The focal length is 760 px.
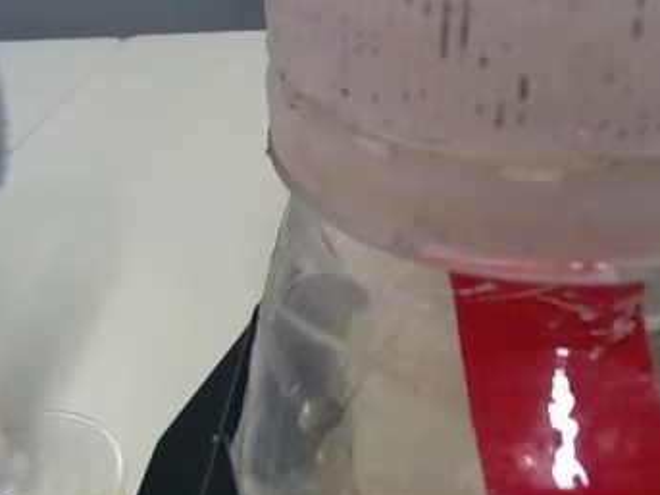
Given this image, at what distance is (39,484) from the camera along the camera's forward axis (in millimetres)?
251

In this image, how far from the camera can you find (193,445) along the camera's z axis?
0.227 ft

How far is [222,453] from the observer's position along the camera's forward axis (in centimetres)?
6.8

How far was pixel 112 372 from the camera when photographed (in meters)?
0.29

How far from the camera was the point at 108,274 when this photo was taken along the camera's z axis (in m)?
0.34

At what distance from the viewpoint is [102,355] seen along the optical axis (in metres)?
0.30

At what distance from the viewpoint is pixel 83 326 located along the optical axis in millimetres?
317

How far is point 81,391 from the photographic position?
0.934 feet

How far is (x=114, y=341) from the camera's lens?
306 mm
